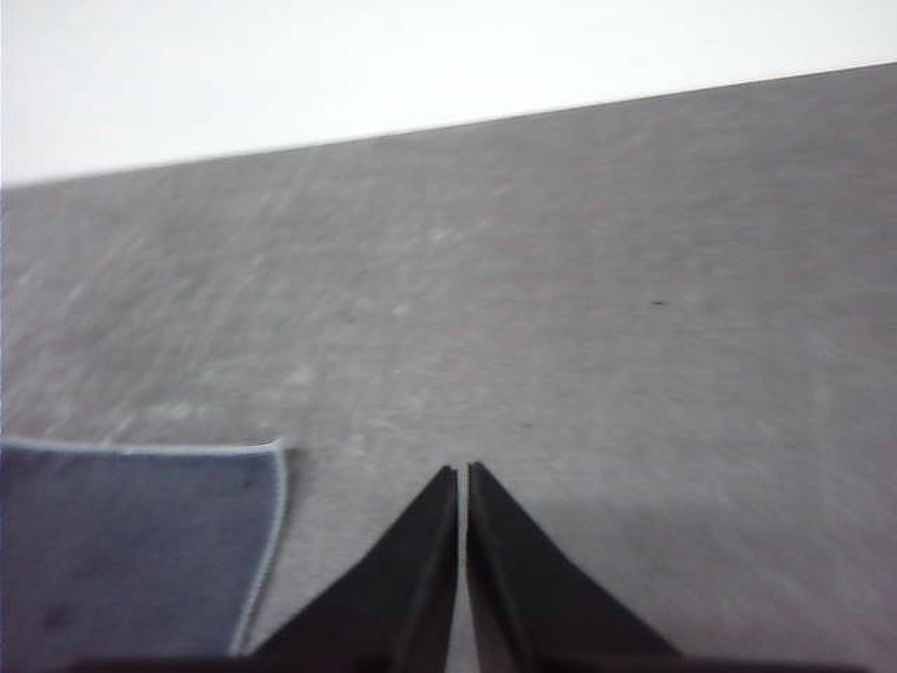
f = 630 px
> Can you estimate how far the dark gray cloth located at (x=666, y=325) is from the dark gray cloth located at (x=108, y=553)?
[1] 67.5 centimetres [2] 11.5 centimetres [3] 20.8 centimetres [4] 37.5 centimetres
[4] 37.5 centimetres
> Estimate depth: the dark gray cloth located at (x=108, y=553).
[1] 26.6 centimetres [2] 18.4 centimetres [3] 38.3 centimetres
[3] 38.3 centimetres
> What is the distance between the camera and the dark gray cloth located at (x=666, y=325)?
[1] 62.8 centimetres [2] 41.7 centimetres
[2] 41.7 centimetres
